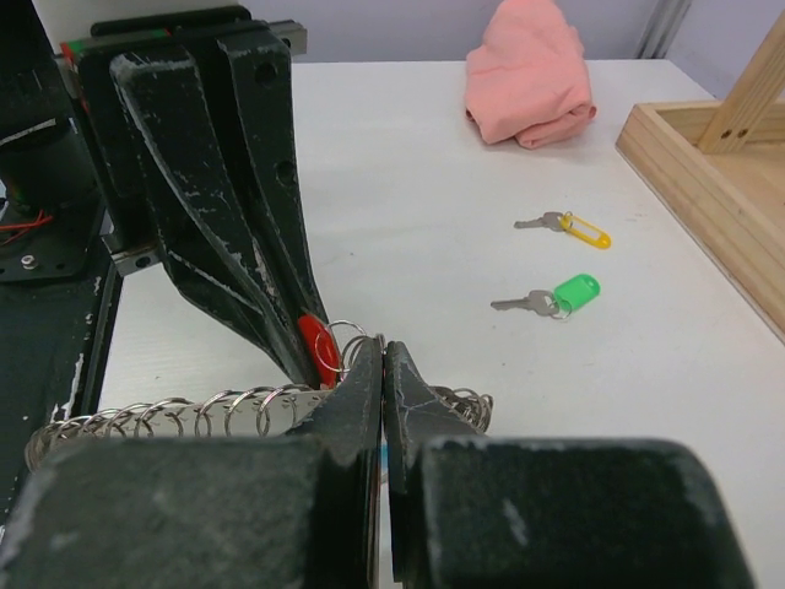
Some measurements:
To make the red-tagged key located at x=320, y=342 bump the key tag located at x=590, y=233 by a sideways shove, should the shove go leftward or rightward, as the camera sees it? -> Rightward.
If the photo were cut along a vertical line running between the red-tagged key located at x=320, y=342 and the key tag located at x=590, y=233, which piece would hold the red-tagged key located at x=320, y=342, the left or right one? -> Left.
